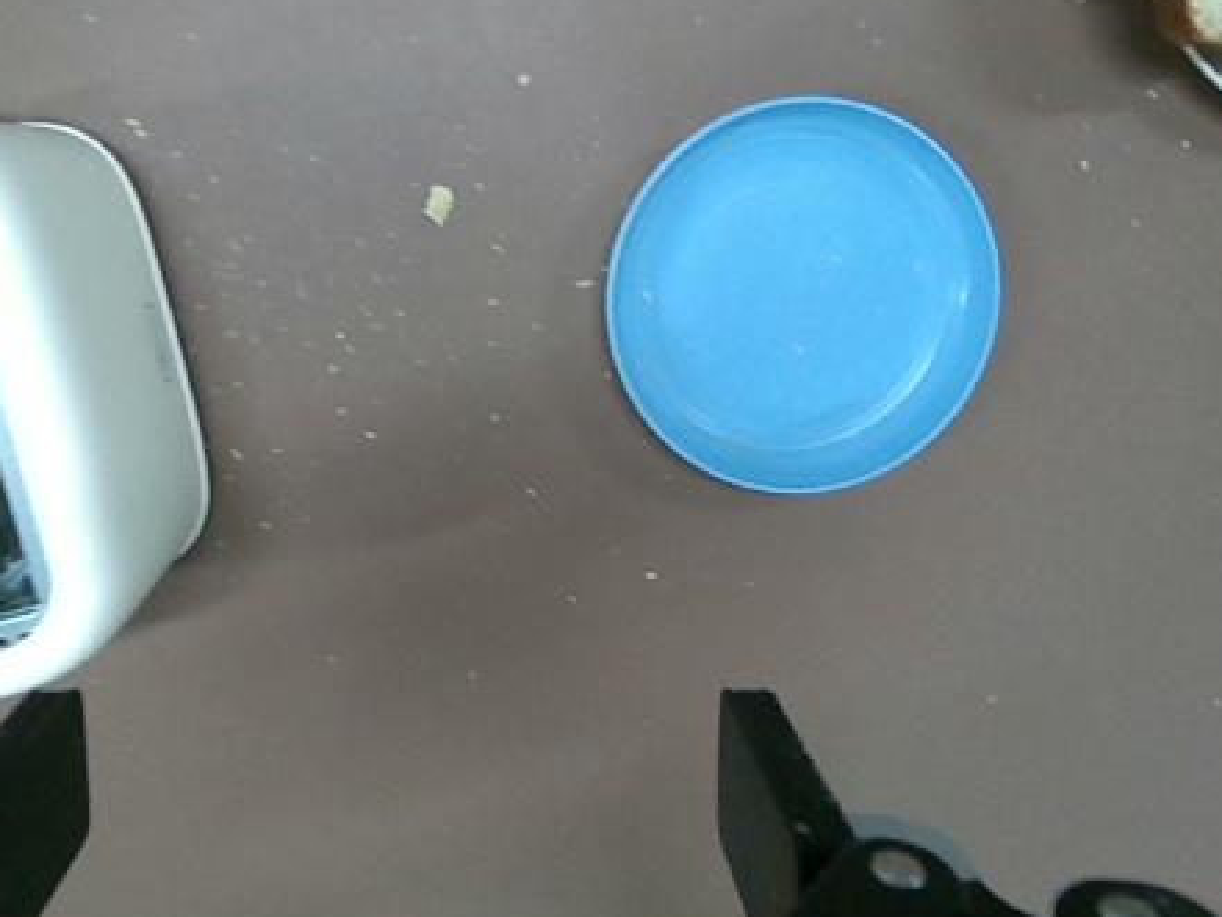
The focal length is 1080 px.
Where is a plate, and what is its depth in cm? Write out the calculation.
Pixel: (807, 267)
Endpoints: (803, 98), (803, 491)
Apparent size = 491 - 98 = 393 px
Real size ≈ 19.8 cm
Distance from the camera = focal length · real size / apparent size = 1080 · 19.8 / 393 = 54.4 cm
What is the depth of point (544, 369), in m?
0.554
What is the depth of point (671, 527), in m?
0.566
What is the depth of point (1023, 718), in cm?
58.4
